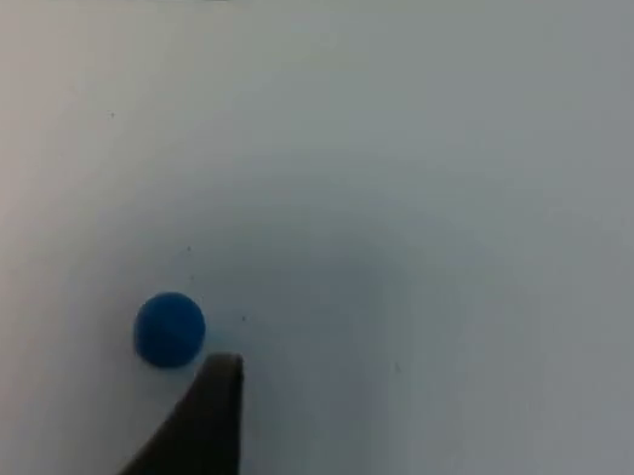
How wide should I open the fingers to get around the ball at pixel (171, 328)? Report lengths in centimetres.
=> 4.1 centimetres
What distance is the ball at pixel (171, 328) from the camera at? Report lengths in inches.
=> 16.7 inches
